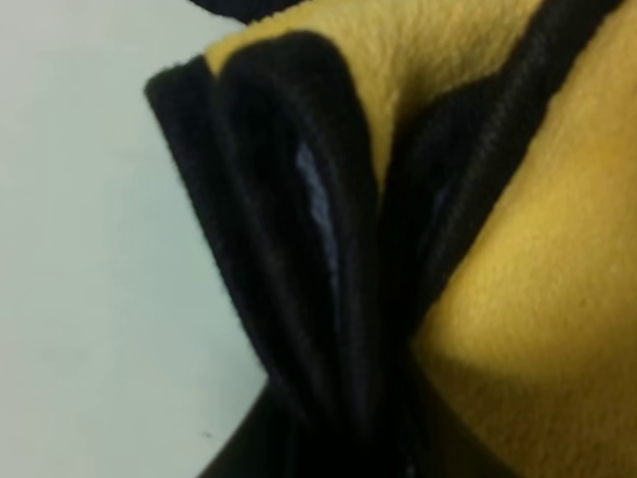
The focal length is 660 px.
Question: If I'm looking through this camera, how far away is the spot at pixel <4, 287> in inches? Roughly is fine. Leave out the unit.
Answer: 7

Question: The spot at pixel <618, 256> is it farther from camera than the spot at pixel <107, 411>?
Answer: No

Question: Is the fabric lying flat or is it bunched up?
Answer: The fabric is bunched up and folded over itself.

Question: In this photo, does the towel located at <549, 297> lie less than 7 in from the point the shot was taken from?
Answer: Yes

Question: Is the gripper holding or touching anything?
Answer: The camera is very close to a soft cloth, but no gripper can be clearly made out, so it's hard to tell whether it is touching it.

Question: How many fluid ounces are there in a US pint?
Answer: 16 fluid ounces

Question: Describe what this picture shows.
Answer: A blurry close-up shows a fuzzy yellow cloth with black edging, gathered in folds on a plain pale surface.

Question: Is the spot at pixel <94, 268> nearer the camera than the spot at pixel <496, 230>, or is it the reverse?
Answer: spot at pixel <496, 230>

